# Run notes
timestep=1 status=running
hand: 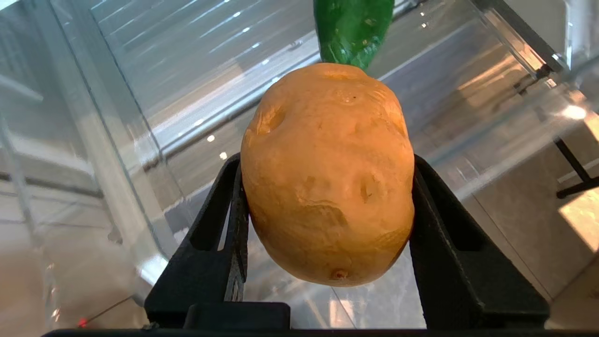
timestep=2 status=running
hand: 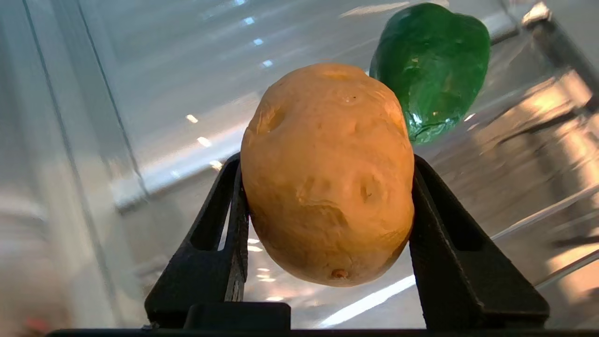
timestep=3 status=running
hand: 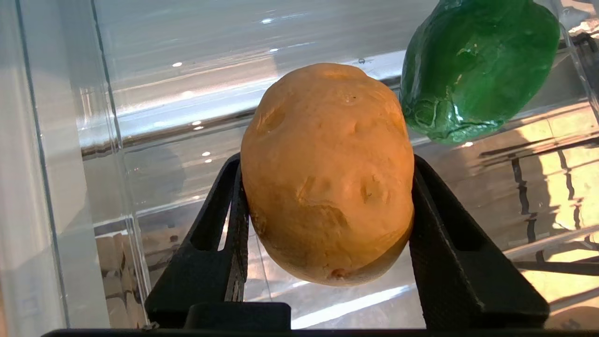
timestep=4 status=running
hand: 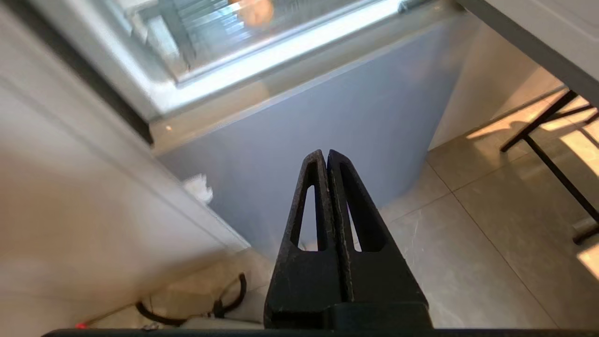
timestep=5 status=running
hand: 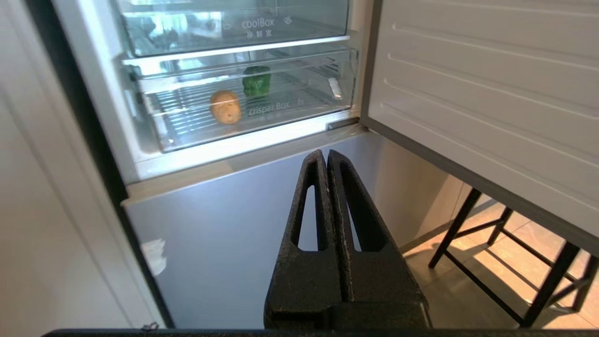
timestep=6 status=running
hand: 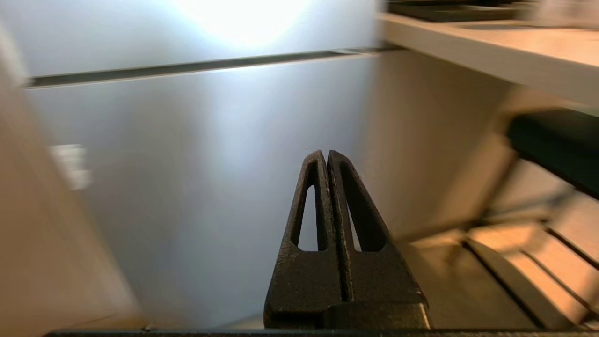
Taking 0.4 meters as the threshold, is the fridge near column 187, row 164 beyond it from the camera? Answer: yes
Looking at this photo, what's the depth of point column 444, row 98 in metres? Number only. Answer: 0.857
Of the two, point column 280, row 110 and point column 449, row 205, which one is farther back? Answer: point column 449, row 205
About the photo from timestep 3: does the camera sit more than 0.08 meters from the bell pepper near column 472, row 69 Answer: yes
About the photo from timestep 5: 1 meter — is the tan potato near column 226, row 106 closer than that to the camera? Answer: yes
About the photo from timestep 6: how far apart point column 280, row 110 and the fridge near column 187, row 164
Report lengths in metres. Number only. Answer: 0.220
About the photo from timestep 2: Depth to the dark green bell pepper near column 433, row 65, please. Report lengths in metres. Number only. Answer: 0.183
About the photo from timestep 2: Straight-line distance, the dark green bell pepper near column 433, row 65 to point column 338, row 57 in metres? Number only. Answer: 0.105
